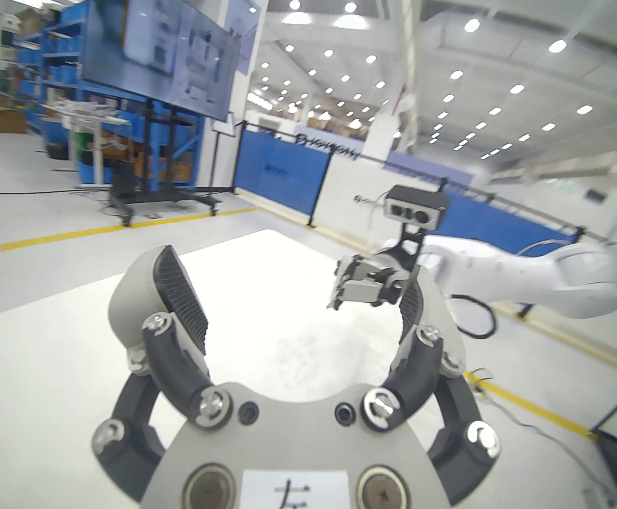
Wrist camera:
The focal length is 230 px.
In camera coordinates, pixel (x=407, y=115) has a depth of 560 centimetres.
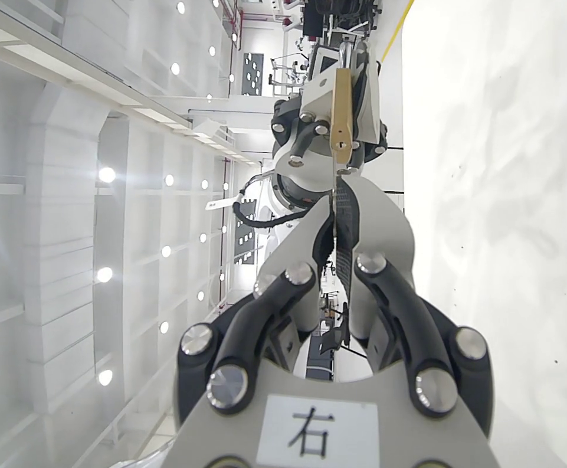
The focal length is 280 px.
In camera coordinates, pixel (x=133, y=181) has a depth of 441 centimetres.
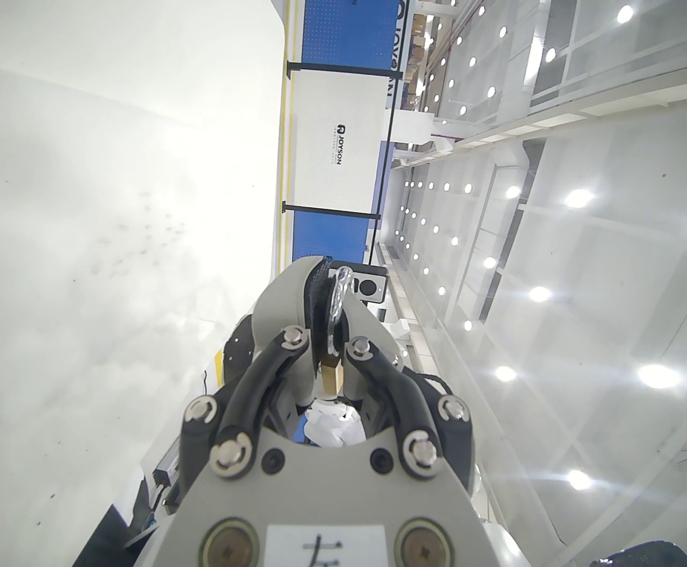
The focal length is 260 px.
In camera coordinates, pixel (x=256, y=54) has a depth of 40 centimetres.
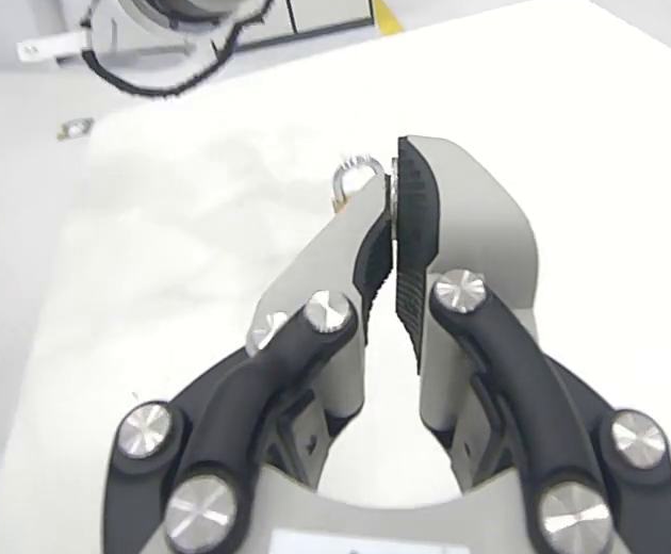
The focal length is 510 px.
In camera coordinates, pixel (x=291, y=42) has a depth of 231 centimetres.
